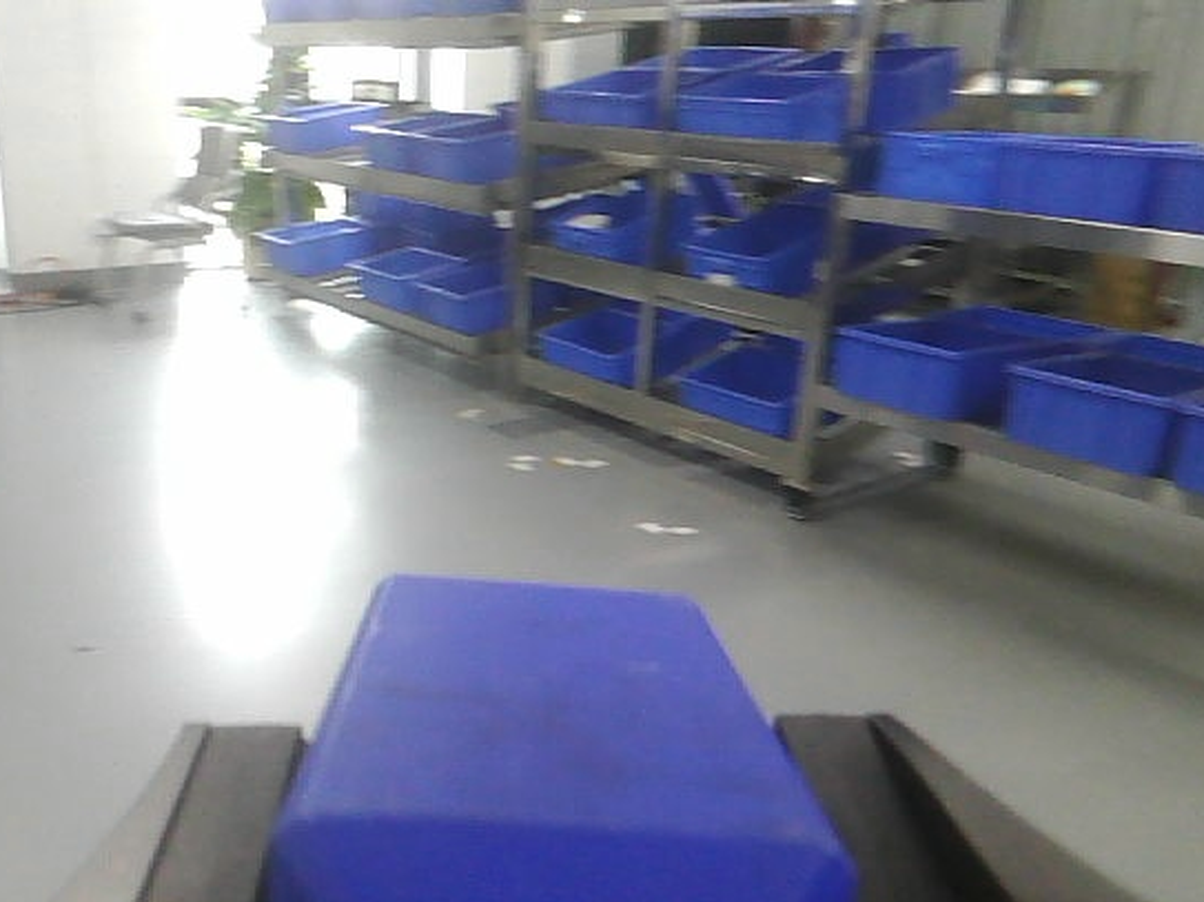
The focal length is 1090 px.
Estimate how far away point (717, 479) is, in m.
3.210
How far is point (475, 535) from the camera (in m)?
2.797
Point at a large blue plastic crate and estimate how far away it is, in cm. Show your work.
Position in the image: (555, 847)
Edges: (278, 820), (825, 820)
Size in pixels = 825 - 278 = 547 px
True size: about 4.2 cm
Distance from the camera = focal length * true size / size in pixels = 1090 * 4.2 / 547 = 8.4 cm
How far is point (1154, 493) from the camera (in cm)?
214.8
